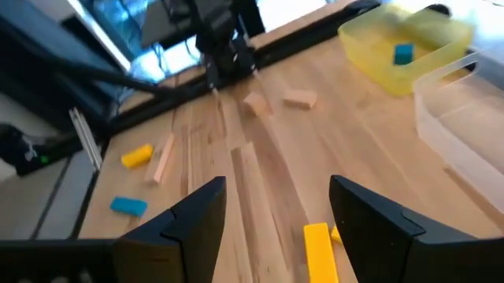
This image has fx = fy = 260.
**What's the along-axis gap between the gripper tips and the yellow bar near (316, 251)?**
Roughly 13.3 cm.

**Say whether the arm needs to shift left or right to align with the yellow bar near (316, 251).**
I'd say right.

**How far vertically does the yellow bar near (316, 251) sit from the gripper's forward line, in the gripper's own frame?**
The yellow bar near (316, 251) is 16.4 cm down.

